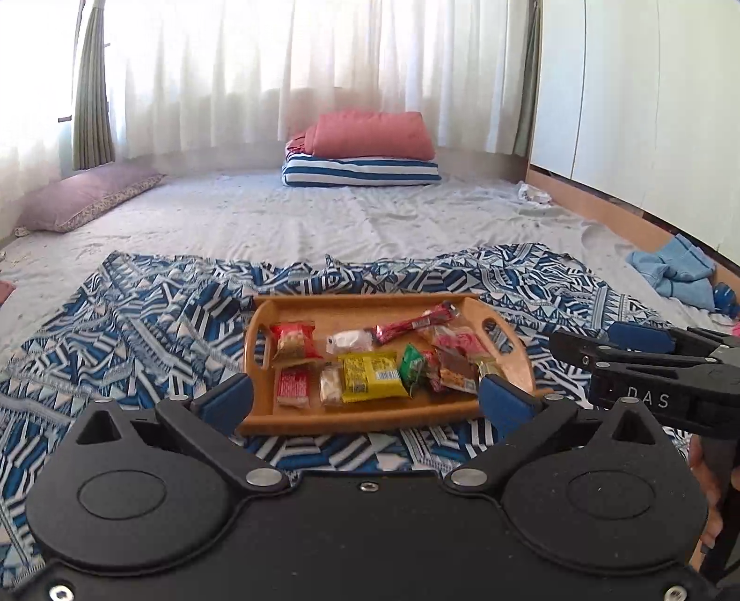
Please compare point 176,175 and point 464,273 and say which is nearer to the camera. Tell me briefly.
Between point 176,175 and point 464,273, the one closer to the camera is point 464,273.

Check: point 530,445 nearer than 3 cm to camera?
nope

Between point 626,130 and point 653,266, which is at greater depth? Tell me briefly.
Looking at point 626,130 and point 653,266, the one further back is point 626,130.

